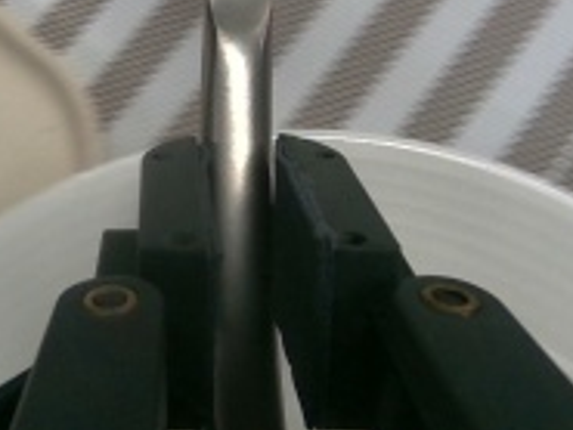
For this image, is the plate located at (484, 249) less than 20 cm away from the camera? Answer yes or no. Yes
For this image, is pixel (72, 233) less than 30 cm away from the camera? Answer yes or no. Yes
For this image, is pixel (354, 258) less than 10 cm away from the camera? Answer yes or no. Yes
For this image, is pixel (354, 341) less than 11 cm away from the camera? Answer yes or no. Yes
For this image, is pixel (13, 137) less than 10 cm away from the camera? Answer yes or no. No
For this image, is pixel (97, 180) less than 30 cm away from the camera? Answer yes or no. Yes
